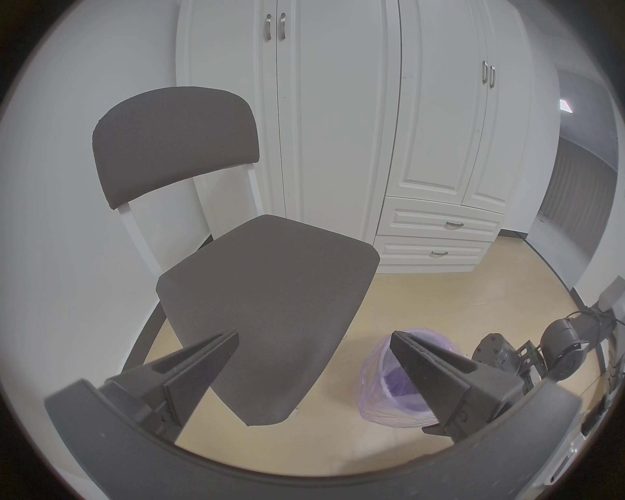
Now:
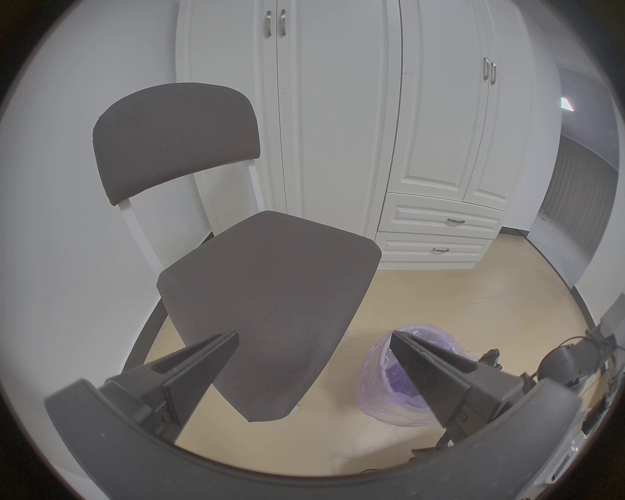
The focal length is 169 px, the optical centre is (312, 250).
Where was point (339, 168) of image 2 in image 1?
[338, 172]
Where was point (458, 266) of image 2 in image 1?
[457, 269]
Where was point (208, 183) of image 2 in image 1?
[208, 187]
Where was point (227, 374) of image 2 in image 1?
[225, 378]
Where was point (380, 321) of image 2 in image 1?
[379, 324]
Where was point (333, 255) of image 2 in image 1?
[332, 260]
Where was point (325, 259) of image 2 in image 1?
[323, 264]
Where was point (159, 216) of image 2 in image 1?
[159, 219]
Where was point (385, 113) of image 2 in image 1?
[384, 117]
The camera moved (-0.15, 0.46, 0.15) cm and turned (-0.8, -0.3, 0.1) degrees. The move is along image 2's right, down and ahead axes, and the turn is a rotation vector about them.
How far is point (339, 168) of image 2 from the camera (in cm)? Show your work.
Match in image 1: (338, 172)
Lens distortion: small
With the camera's turn undone = (338, 172) rotated by (0.8, 0.3, -0.1) degrees = (339, 169)
Disparity in y = 169 - 168 = 1 px, too small to triangulate
Estimated depth ≈ 57.4 cm
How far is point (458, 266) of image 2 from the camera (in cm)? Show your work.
Match in image 1: (457, 269)
Lens distortion: too large to triangulate
Estimated depth ≈ 85.1 cm
